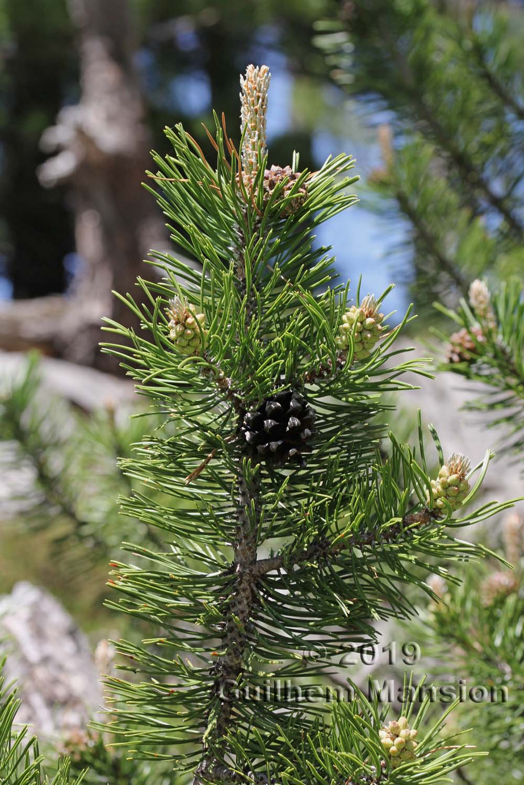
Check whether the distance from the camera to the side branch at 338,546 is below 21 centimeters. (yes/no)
No

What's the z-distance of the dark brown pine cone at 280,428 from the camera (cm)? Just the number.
38.1

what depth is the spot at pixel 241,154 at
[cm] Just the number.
40.1

